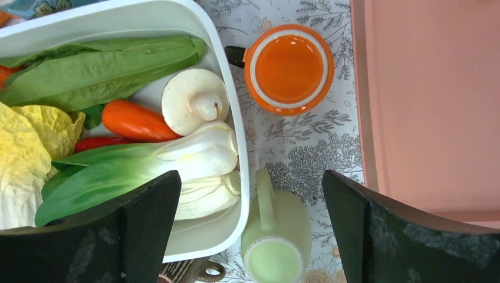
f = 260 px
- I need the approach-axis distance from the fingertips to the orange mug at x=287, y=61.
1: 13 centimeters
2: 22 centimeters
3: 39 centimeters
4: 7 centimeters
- 1
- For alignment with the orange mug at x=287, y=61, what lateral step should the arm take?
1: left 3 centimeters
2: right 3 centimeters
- 2
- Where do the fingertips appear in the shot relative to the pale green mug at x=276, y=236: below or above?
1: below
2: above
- 2
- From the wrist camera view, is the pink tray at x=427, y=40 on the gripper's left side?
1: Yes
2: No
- 2
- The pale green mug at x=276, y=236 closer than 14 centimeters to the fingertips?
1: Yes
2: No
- 1
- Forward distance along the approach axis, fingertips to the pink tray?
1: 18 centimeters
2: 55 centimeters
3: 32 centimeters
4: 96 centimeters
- 1
